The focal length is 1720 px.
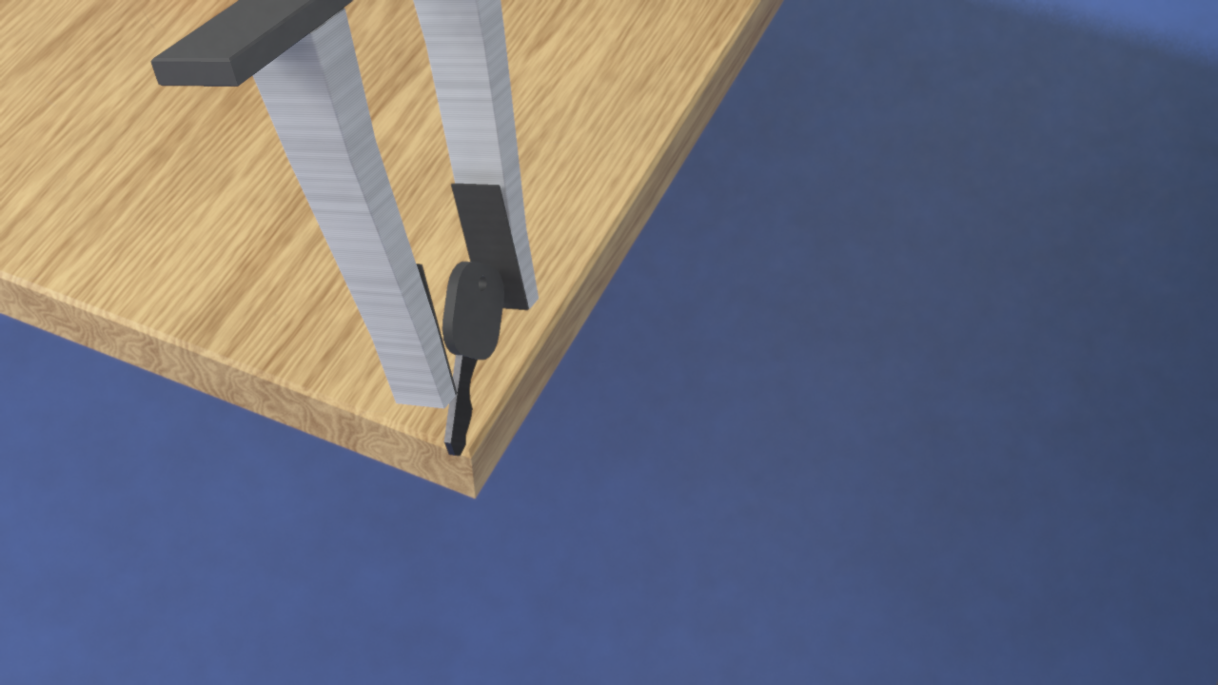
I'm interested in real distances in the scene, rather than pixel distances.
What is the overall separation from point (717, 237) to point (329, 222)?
4.030 feet

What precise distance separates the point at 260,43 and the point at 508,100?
0.103 m

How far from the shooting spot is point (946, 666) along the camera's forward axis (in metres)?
1.319

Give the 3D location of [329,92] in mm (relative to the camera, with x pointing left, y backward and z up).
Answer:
(59, -364, 53)

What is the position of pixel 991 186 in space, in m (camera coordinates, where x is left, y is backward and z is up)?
(-0.365, -1.648, 0.149)

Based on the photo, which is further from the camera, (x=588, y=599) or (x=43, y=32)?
(x=588, y=599)

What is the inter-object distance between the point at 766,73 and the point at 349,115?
1.414m

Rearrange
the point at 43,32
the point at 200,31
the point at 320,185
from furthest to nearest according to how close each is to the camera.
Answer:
the point at 43,32 > the point at 320,185 > the point at 200,31

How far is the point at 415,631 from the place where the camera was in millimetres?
1339

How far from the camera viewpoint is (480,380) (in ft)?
2.115

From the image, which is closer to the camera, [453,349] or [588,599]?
[453,349]

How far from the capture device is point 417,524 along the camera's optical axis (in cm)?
140.2

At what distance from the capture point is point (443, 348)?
0.417 m

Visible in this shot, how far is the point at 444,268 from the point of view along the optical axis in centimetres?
68.0

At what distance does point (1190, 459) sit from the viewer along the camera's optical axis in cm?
144.3

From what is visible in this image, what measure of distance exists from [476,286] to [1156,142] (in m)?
1.383

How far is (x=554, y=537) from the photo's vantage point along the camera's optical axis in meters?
1.394

